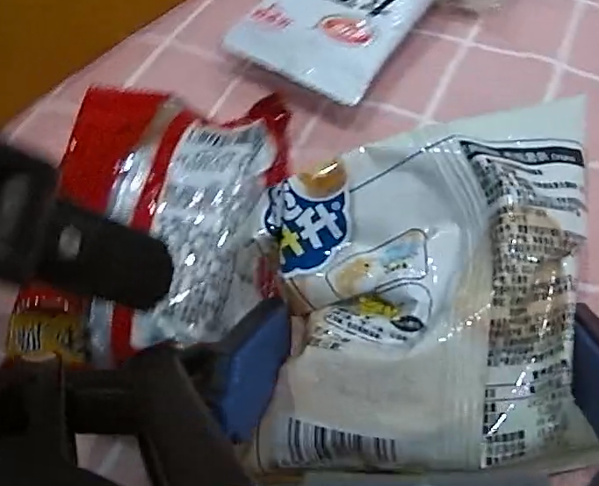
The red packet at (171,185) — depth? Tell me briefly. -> The red packet at (171,185) is at a depth of 7.4 in.
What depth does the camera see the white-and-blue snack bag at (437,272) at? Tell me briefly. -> The white-and-blue snack bag at (437,272) lies at roughly 5.2 in from the camera.
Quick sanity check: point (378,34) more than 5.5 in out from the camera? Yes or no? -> yes
